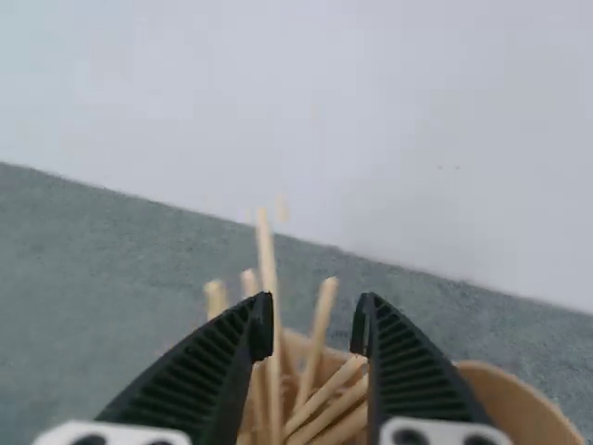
closer one? the spot at x=248, y=341 / the pale wall @ x=371, y=111
Answer in a sentence.
=> In the depth comparison of the spot at x=248, y=341 and the pale wall @ x=371, y=111, the closer one is the spot at x=248, y=341.
Quick one: depth of the spot at x=107, y=217? Answer in a sentence.
=> The spot at x=107, y=217 appears at a camera distance of 40.2 cm.
If I'm looking through this camera, how far away is the spot at x=209, y=140? Answer in a sentence.
=> Seen from the camera, the spot at x=209, y=140 lies at a depth of 38.4 cm.
Need depth of the spot at x=570, y=307 from the camera. Answer in a sentence.
=> From the viewpoint of this photo, the spot at x=570, y=307 is 43.9 cm away.
I need to know which is nearer the camera, the spot at x=287, y=328 or the spot at x=238, y=359. Answer in a sentence.
=> The nearer to the camera, of the spot at x=287, y=328 and the spot at x=238, y=359, is the spot at x=238, y=359.
Distance, the spot at x=238, y=359 to the spot at x=12, y=375? Answer in a sentence.
=> The Euclidean distance from the spot at x=238, y=359 to the spot at x=12, y=375 measures 28.8 cm.
Is the spot at x=12, y=375 in excess of 70 cm from the lens? (yes/no)
=> No.
What is the true 3D distance from the pale wall @ x=371, y=111 to the spot at x=570, y=307? Answer in a sentence.
=> Between the pale wall @ x=371, y=111 and the spot at x=570, y=307, the distance is 30.5 cm.
